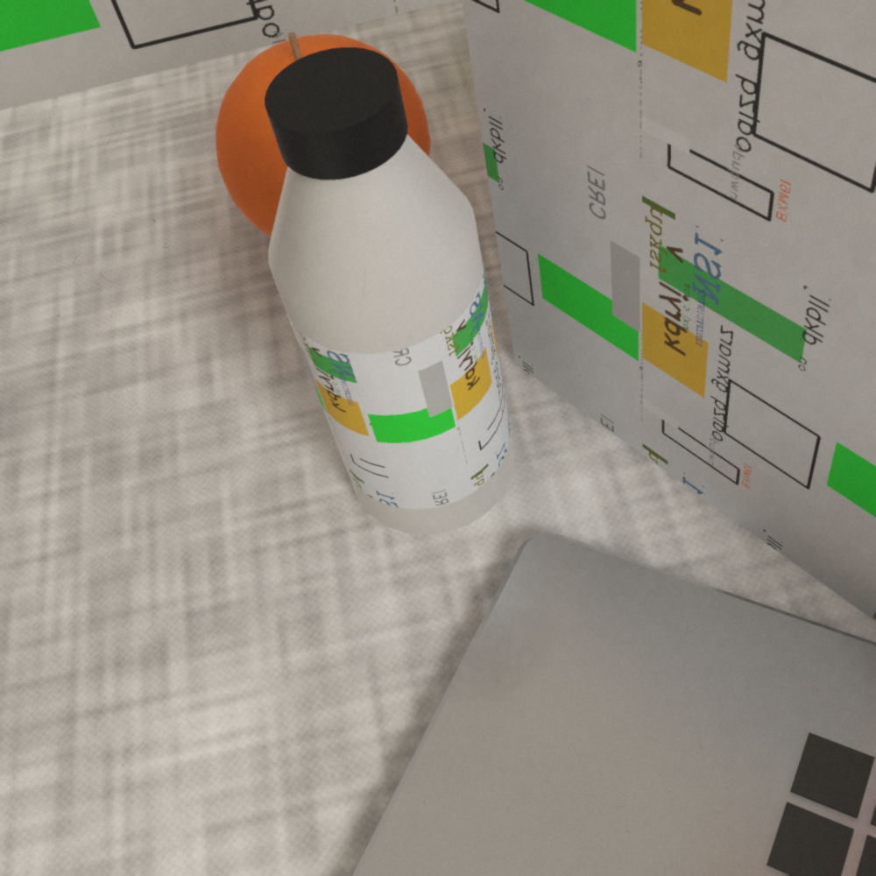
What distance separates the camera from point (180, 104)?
1.627ft

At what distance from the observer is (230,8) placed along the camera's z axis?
83.2cm

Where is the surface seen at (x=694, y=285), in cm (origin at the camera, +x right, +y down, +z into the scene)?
(6.2, -3.7, 26.7)

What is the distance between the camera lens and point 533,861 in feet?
0.875

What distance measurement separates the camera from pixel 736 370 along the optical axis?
0.276 meters

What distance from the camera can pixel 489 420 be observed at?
1.031ft

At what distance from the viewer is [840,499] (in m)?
0.277

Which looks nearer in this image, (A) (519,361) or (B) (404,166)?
(B) (404,166)

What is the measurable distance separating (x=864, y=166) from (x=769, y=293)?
0.157ft

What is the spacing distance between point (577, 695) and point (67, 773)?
14.7 cm

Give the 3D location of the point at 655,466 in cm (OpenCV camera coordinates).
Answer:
(6.8, 0.9, 34.3)

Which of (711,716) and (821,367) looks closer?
(821,367)

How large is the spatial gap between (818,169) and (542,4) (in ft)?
0.244

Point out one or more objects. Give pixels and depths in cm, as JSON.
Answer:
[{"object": "bottle", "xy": [386, 296], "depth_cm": 25.8}]

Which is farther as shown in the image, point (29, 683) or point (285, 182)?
point (29, 683)

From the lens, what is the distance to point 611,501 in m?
0.338

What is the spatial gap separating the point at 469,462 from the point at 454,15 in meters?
0.276

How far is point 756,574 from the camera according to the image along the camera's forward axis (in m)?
0.316
